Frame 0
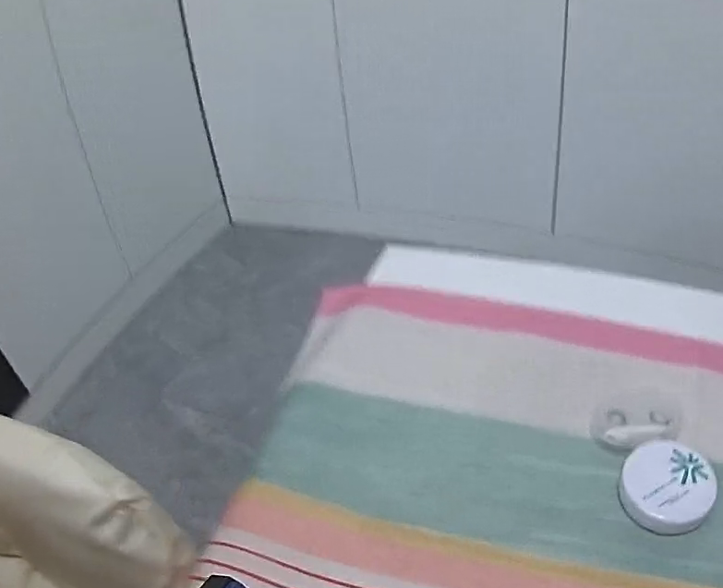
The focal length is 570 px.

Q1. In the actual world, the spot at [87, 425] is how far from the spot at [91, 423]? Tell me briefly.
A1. Roughly 1.2 centimeters in a straight line.

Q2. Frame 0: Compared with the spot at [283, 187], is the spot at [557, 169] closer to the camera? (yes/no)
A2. Yes

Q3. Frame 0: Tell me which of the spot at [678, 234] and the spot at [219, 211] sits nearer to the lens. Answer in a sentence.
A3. The spot at [678, 234] is the nearer one.

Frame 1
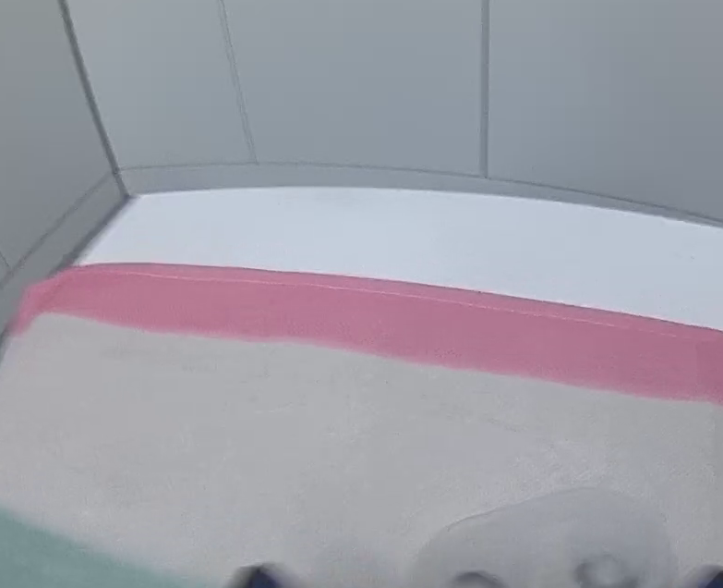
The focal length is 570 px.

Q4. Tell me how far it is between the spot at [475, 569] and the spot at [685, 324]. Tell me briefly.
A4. Somewhere around 10.7 centimeters.

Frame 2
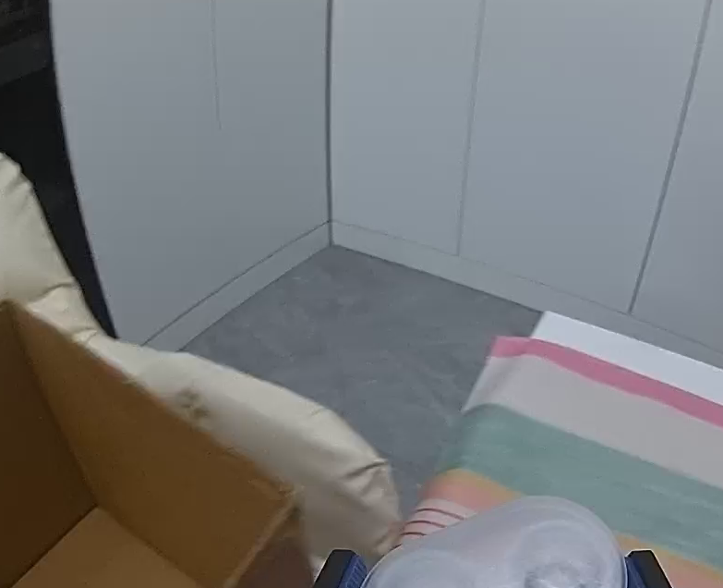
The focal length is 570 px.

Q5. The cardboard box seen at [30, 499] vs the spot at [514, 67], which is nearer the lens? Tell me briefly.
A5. The cardboard box seen at [30, 499].

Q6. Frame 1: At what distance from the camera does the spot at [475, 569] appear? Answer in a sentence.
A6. It's roughly 10.8 centimeters from the lens.

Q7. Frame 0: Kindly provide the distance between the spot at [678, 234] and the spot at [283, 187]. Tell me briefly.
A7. Looks like 93.6 centimeters.

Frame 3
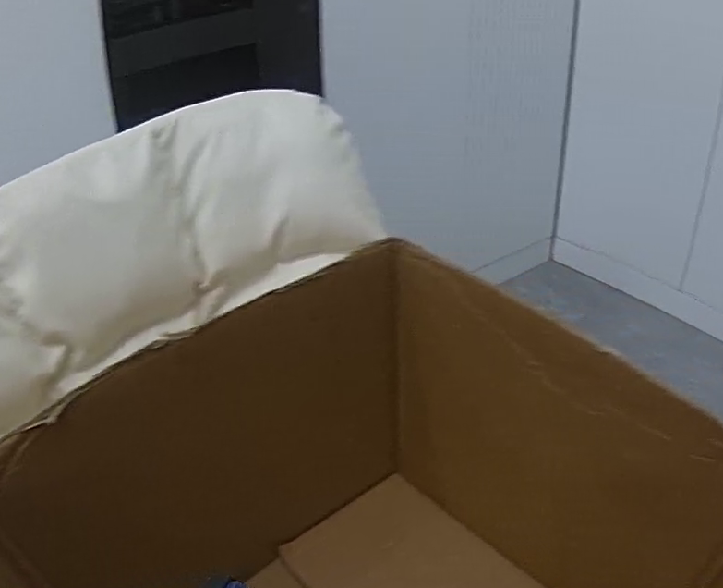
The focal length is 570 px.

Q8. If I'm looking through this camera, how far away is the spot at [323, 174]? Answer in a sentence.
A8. The spot at [323, 174] sits about 50.3 centimeters away.

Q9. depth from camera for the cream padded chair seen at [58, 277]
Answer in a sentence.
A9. It's roughly 40.7 centimeters from the lens.

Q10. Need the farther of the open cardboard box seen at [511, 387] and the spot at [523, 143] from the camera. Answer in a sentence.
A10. It would be the spot at [523, 143].

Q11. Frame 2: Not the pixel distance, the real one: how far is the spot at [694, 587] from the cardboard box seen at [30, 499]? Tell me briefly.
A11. Somewhere around 51.6 centimeters.

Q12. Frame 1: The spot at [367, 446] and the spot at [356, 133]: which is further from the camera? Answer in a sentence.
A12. The spot at [356, 133] is the more distant one.

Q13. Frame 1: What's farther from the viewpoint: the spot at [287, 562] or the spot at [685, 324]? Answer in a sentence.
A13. The more distant is the spot at [685, 324].

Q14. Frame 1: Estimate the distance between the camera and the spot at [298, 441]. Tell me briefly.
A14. Roughly 15.0 centimeters.

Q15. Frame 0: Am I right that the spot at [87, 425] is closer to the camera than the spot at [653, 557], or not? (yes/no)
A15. No

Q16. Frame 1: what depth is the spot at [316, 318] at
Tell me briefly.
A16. Around 18.5 centimeters.

